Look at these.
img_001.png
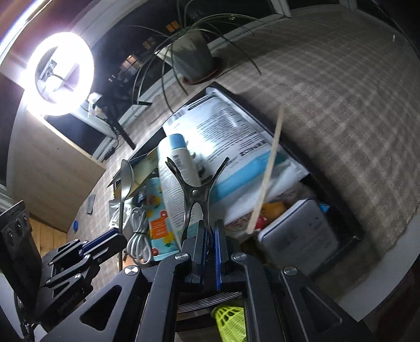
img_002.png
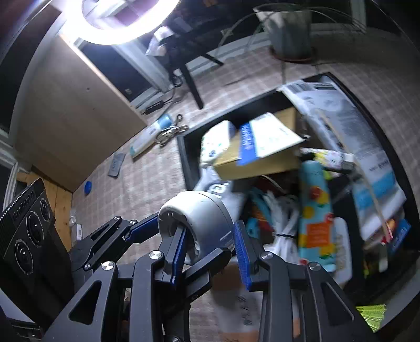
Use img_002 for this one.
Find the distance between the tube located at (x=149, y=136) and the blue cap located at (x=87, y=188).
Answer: 369 mm.
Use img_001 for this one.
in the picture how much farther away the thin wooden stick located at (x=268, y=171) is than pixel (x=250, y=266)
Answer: 97 mm.
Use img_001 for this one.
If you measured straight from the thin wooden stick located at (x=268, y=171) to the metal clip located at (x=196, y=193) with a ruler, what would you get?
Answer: 83 mm.
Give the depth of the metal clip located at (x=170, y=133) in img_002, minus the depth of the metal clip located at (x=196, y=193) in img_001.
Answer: 219 mm.
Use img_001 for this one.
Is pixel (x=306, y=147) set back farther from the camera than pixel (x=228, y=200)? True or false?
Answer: True.
